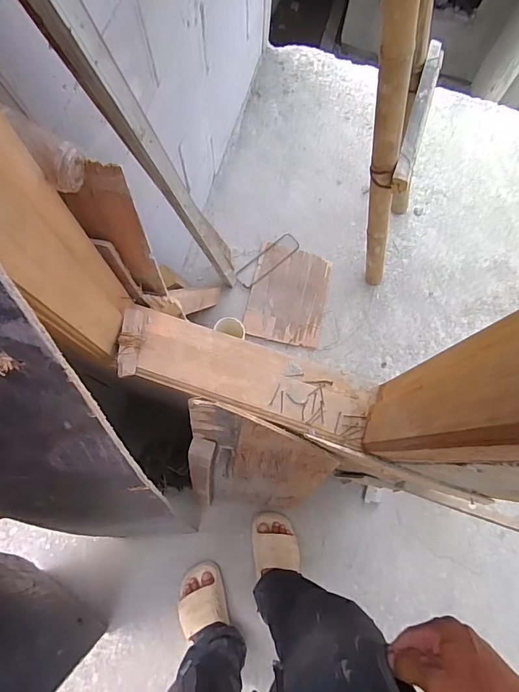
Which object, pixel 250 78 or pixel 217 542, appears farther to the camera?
pixel 250 78

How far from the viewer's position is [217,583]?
1187 mm

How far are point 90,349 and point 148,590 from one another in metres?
0.953

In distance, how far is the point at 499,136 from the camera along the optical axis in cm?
172.7

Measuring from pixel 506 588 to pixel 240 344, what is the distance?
1152mm

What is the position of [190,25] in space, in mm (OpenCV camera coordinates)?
(-150, -701, 926)

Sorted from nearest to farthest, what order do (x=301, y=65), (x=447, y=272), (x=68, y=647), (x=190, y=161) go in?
(x=68, y=647) < (x=190, y=161) < (x=447, y=272) < (x=301, y=65)

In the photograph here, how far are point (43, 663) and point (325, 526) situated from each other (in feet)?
2.866

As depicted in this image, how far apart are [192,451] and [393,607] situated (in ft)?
2.969

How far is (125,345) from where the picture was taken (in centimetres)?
60.1

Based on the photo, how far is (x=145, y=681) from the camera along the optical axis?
113.4 centimetres

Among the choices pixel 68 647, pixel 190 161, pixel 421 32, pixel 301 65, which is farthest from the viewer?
pixel 301 65

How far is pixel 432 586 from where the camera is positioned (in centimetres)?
120.5

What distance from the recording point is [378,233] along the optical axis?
46.77 inches

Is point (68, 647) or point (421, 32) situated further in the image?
point (421, 32)

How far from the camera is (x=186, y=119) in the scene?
1.060 meters

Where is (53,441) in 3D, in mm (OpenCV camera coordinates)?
(-180, 83, 370)

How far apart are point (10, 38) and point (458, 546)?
1.483m

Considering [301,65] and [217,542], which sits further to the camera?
[301,65]

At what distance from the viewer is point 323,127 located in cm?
163.4

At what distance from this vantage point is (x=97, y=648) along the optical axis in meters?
1.147

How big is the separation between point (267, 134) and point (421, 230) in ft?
2.255

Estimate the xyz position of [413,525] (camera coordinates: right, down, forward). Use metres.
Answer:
(0.455, 0.532, 1.254)
